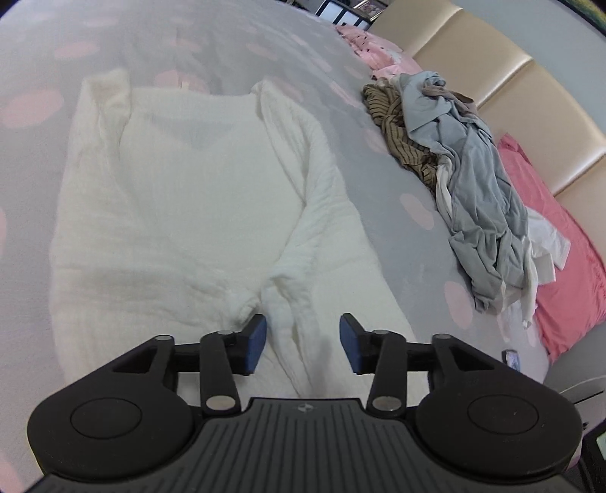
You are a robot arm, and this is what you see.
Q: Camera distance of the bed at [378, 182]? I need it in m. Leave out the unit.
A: 0.363
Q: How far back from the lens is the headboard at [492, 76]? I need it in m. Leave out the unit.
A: 0.762
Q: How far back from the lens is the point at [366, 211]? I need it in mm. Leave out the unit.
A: 309
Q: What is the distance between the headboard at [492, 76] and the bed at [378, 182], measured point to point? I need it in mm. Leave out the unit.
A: 966
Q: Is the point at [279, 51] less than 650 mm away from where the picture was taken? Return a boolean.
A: true
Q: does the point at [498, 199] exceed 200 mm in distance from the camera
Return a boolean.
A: true
